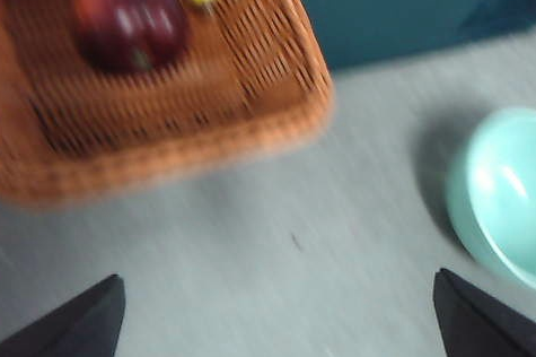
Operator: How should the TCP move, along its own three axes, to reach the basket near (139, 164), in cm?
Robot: left: 7.3 cm; down: 2.0 cm; forward: 13.7 cm
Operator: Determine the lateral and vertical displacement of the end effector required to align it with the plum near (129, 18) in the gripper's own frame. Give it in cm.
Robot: left: 8.1 cm; up: 4.8 cm
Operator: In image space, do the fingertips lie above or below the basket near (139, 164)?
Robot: below
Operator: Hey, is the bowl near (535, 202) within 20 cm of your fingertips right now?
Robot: no
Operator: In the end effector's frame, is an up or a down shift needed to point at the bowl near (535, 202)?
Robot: down
